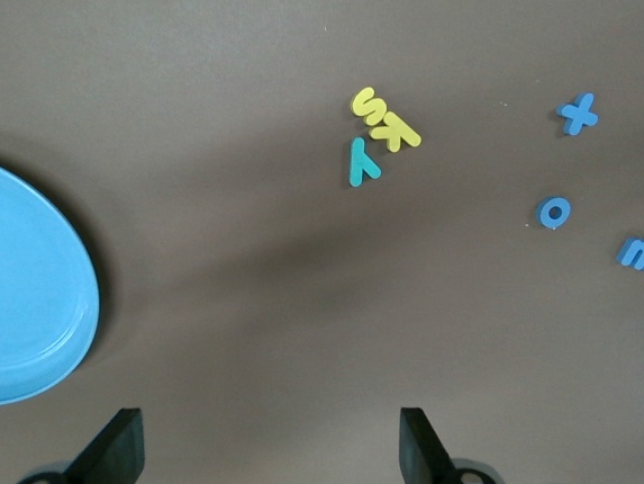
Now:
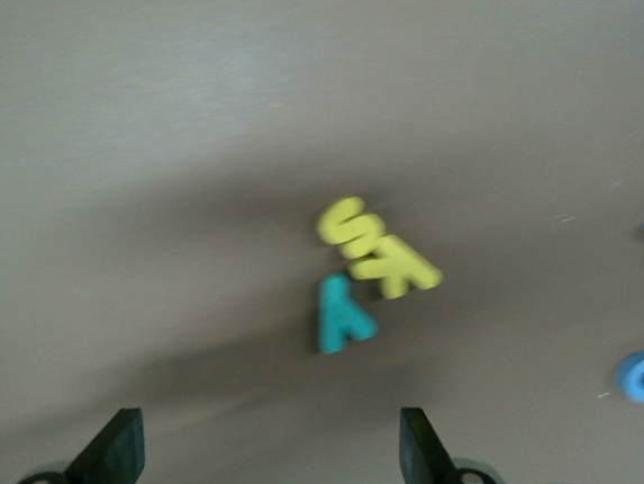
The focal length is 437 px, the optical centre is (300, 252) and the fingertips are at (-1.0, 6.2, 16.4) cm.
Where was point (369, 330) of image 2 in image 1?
[378, 171]
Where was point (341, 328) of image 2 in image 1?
[362, 169]
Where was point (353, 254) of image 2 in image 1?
[370, 123]
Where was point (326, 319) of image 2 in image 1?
[353, 163]
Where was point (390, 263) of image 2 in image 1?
[391, 130]
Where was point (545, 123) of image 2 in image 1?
[491, 40]
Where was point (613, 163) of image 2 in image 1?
[535, 67]
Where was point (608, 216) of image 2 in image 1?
[531, 103]
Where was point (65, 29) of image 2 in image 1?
out of view
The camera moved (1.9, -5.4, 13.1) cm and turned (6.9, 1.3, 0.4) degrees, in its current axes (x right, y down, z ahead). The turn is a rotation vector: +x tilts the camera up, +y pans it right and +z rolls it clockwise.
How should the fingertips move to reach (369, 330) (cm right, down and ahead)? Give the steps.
In image 1: (378, 171)
Lens distortion: small
Corrected for the turn = (378, 171) rotated by (-6.9, -1.3, -0.4) degrees = (366, 224)
Parallax in y = 224 - 330 = -106 px
Pixels from centre = 224 - 252 = -28 px
Depth = (focal length · move down - pixels from centre · move ahead) / parallax = (437 · (-5.4) - (-28) · 13.1) / (-106) = (-2359.8 - (-366.8)) / (-106) = -1993 / (-106) = 18.8 cm
Right of the camera = (x - centre x) · depth / focal length = (369 - 300) · 18.8 / 437 = 3.0 cm
Down from the camera = (y - centre y) · depth / focal length = (330 - 252) · 18.8 / 437 = 3.4 cm
From the fingertips = (right, down, depth) - fingertips = (3.0, 3.4, 18.8) - (-1.0, 6.2, 16.4) = (4.0, -2.8, 2.4) cm
Between the fingers? no
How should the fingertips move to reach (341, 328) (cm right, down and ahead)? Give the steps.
In image 1: (362, 169)
Lens distortion: small
Corrected for the turn = (362, 169) rotated by (-6.9, -1.3, -0.4) degrees = (351, 222)
Parallax in y = 222 - 328 = -106 px
Pixels from centre = 222 - 252 = -30 px
Depth = (focal length · move down - pixels from centre · move ahead) / parallax = (437 · (-5.4) - (-30) · 13.1) / (-106) = (-2359.8 - (-393)) / (-106) = -1966.8 / (-106) = 18.6 cm
Right of the camera = (x - centre x) · depth / focal length = (341 - 300) · 18.6 / 437 = 1.7 cm
Down from the camera = (y - centre y) · depth / focal length = (328 - 252) · 18.6 / 437 = 3.2 cm
From the fingertips = (right, down, depth) - fingertips = (1.7, 3.2, 18.6) - (-1.0, 6.2, 16.4) = (2.7, -3.0, 2.2) cm
Between the fingers? no
